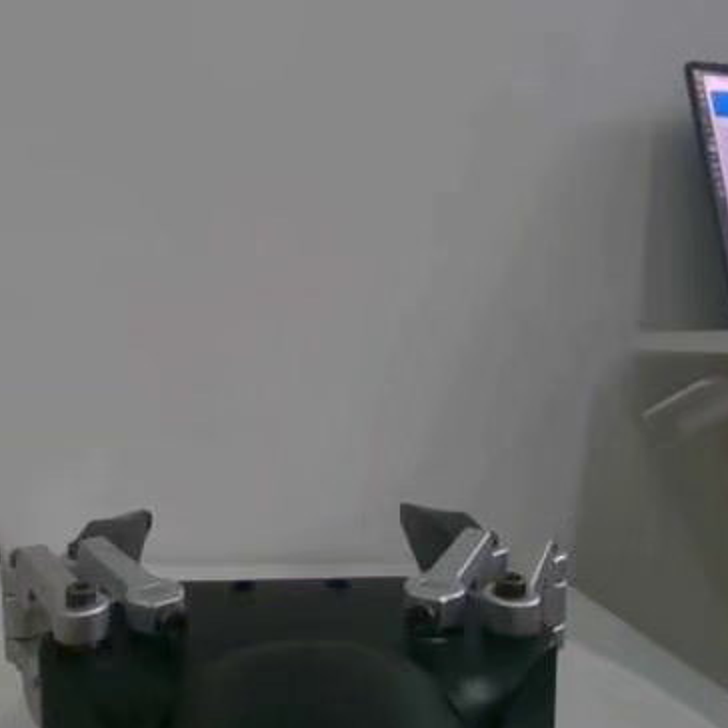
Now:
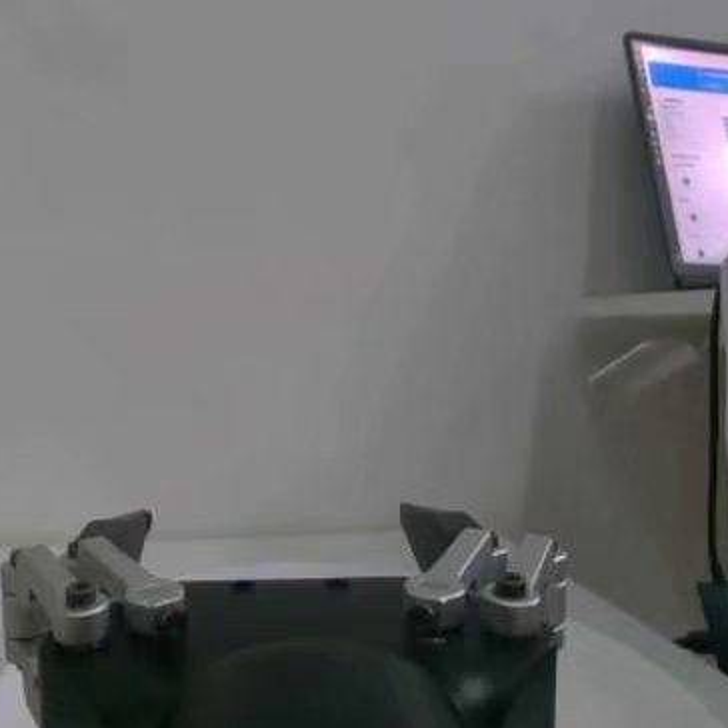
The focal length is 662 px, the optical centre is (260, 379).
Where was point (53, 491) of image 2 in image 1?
[104, 513]
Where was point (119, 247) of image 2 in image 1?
[173, 277]
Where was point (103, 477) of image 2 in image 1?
[153, 501]
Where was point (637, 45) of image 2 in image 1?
[698, 74]
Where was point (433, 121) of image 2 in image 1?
[485, 153]
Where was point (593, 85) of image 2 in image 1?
[650, 113]
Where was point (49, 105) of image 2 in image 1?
[110, 141]
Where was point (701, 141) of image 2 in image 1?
out of view
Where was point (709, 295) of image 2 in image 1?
out of view
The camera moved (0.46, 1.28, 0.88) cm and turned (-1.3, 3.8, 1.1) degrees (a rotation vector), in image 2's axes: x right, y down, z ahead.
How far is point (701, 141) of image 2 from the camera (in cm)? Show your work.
In image 1: out of view, so can't triangulate
Estimated depth ≈ 60.7 cm
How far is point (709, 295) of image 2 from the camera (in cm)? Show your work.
In image 1: out of view, so can't triangulate
Estimated depth ≈ 47.6 cm
